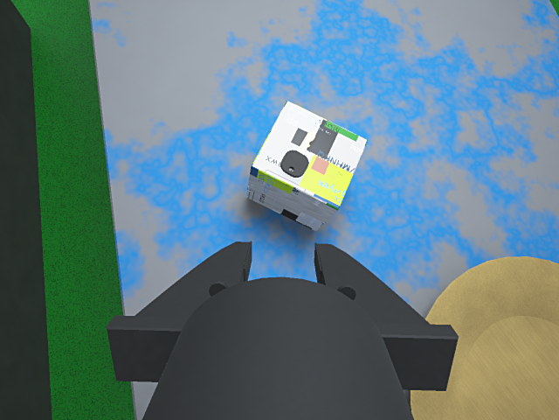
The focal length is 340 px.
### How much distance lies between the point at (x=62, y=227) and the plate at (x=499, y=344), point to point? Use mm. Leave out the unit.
970

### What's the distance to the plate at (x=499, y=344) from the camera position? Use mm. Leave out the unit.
311

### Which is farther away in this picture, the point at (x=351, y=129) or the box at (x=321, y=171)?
point at (x=351, y=129)

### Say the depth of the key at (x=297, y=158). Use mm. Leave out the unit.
258

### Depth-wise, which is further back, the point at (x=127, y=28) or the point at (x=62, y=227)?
point at (x=62, y=227)

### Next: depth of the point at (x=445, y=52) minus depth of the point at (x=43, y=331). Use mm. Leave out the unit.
-394

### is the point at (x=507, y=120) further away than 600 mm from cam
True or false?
false

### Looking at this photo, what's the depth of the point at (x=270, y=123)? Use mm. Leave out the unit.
348

